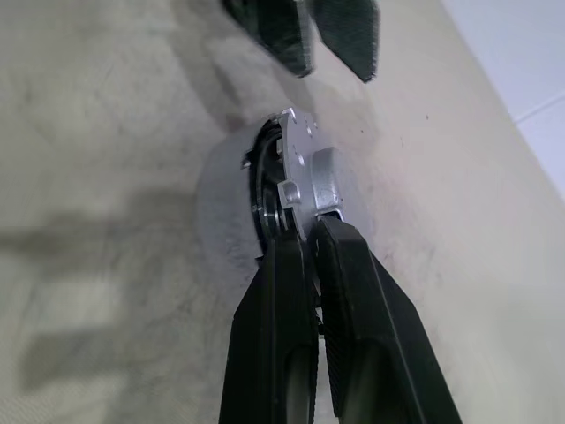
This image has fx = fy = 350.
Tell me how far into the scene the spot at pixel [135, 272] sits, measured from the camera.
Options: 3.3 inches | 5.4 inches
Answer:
5.4 inches
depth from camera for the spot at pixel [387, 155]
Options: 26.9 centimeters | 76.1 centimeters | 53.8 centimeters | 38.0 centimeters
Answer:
26.9 centimeters
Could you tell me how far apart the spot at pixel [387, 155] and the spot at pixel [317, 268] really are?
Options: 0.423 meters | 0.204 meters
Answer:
0.204 meters
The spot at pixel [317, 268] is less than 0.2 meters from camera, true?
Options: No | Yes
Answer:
Yes
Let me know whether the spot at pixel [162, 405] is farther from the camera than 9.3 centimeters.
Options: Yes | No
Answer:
Yes
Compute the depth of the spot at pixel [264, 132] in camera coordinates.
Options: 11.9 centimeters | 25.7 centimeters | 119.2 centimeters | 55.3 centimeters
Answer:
11.9 centimeters
